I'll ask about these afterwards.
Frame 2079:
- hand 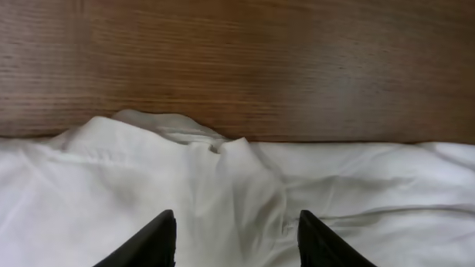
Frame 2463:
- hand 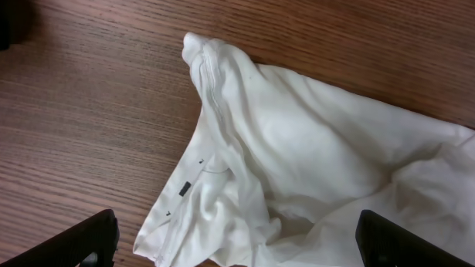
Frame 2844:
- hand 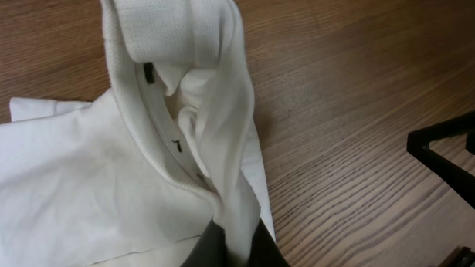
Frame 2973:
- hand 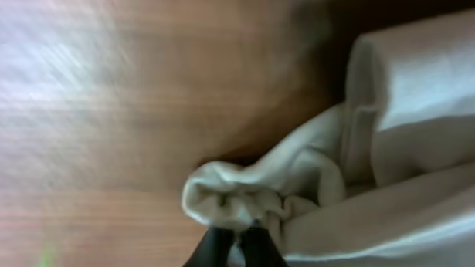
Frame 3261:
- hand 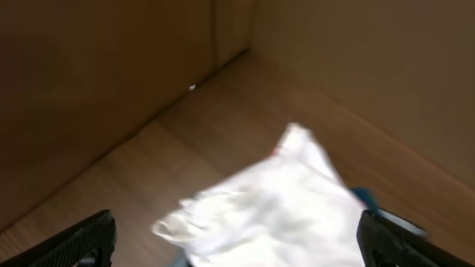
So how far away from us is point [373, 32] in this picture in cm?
37.7

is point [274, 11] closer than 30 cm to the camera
Nope

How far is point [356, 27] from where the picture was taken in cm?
38.9

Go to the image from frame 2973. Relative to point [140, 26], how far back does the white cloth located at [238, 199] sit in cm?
4.6

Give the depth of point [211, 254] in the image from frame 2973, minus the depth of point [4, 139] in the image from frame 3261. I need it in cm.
-20.8

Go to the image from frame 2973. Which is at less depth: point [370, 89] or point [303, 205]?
point [370, 89]

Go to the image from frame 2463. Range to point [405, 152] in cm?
19.3

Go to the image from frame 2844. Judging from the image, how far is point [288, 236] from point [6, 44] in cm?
29.5

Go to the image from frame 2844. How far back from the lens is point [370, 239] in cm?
29.3

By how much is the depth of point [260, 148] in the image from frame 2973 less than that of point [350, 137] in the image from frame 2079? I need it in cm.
12.7

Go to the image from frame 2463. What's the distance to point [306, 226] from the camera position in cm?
18.7

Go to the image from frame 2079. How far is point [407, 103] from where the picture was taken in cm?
21.2

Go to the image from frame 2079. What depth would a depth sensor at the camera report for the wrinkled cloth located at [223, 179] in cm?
17.0

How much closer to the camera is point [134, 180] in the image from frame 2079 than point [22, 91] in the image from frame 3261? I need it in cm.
10.2

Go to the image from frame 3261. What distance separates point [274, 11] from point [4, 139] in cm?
44.8

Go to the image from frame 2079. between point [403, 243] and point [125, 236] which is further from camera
point [403, 243]

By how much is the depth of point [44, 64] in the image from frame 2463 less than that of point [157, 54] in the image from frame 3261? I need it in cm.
19.5

